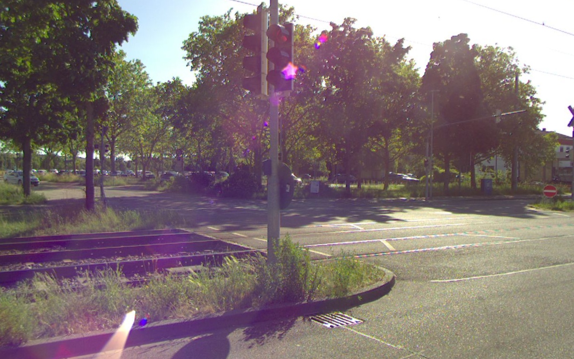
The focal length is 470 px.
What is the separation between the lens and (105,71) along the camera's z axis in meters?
12.2

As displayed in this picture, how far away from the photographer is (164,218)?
43.6 feet

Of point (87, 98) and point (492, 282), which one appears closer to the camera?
point (492, 282)

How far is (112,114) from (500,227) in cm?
1186

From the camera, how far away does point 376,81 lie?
36.6 metres

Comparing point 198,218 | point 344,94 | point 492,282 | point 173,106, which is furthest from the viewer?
point 344,94

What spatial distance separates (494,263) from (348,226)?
5.40 meters

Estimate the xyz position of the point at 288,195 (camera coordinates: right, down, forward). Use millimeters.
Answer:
(2, 195, 6079)

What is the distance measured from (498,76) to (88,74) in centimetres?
4772

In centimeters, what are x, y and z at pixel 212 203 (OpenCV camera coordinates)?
(-396, 119, 2400)

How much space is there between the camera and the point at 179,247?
10.1 metres

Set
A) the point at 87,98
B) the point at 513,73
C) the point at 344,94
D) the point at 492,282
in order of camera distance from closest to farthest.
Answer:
the point at 492,282 < the point at 87,98 < the point at 344,94 < the point at 513,73

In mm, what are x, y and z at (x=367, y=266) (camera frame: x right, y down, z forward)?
(1161, 1236, 7093)

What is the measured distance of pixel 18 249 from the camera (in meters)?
9.18

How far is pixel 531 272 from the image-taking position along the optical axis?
7.92 metres

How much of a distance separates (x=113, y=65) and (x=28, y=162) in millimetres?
14298

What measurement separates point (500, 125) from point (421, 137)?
933 centimetres

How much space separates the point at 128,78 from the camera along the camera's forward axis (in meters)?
48.7

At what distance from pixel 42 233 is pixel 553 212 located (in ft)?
63.5

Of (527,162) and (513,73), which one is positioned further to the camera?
(527,162)

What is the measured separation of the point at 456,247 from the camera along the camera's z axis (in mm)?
10404

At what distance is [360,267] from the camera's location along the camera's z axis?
6687 mm
